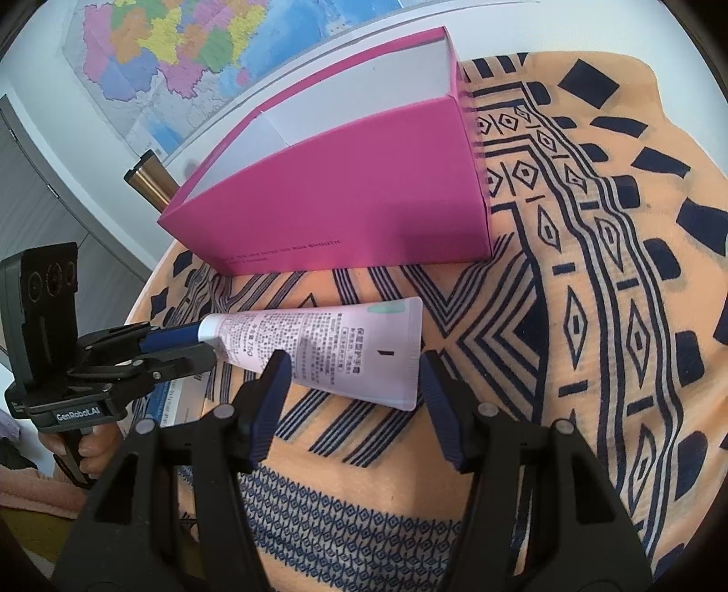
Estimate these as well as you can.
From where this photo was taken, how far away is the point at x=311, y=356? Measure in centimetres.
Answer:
13.2 cm
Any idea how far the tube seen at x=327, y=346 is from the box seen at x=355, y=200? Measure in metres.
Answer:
0.077 m
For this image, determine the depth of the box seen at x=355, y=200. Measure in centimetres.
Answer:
14.5 cm
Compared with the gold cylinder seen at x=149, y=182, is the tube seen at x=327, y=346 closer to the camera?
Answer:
Yes
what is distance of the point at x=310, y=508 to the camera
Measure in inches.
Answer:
4.5 in
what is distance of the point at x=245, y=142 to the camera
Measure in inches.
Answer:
12.8 in
